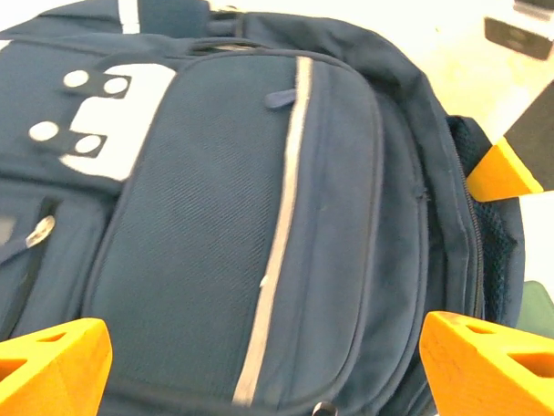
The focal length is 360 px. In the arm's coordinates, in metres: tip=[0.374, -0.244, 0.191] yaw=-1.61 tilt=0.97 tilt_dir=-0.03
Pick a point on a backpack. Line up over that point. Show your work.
Backpack: at (232, 185)
Going straight down, the gripper lands at: (268, 366)
Gap right in the picture ≈ -0.022 m
Gap up in the picture ≈ 0.101 m
Picture right, in the arm's axes = (cos(yaw), sin(yaw)) = (cos(-1.61), sin(-1.61)) = (-0.039, -0.999)
Picture up, in the arm's axes = (-sin(yaw), cos(yaw)) = (0.999, -0.039)
Move = gap right · picture right + gap up · picture up = -0.022 · (-0.039, -0.999) + 0.101 · (0.999, -0.039) = (0.102, 0.018) m
Target = tip + move = (0.374, -0.244) + (0.102, 0.018) = (0.476, -0.226) m
Length of the move = √(0.102² + 0.018²) = 0.104 m
Already lined up (within 0.02 m)? 0.104 ≥ 0.02, so no
